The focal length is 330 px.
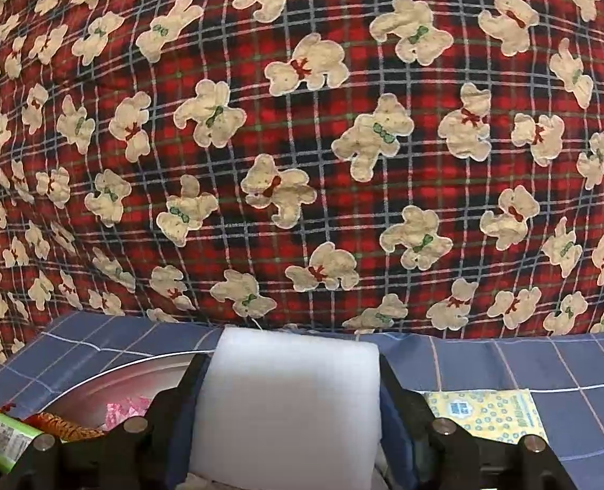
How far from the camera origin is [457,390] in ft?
0.879

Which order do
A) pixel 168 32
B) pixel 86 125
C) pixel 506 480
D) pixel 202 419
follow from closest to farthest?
pixel 506 480 → pixel 202 419 → pixel 168 32 → pixel 86 125

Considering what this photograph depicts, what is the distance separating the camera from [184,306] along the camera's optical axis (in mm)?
397

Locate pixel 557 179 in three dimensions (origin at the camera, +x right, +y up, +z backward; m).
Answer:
(0.281, 0.080, -0.274)

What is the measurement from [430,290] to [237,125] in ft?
0.865

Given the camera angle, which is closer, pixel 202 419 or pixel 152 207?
pixel 202 419

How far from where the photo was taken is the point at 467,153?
0.279m

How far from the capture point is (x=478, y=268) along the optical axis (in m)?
0.323

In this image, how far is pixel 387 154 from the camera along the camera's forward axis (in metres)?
0.289

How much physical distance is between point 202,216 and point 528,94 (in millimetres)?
368

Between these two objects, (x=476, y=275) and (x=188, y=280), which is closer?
(x=476, y=275)

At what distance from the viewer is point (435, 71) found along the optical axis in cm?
25.3

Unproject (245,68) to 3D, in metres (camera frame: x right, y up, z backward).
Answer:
(-0.051, 0.168, -0.275)

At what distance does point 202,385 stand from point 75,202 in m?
0.379

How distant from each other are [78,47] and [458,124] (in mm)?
440

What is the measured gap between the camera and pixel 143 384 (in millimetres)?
233

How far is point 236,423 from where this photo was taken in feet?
0.275

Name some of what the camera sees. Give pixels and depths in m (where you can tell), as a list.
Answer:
- blue checked tablecloth (603, 389)
- yellow dotted tissue pack (486, 416): 0.175 m
- white foam block (289, 416): 0.085 m
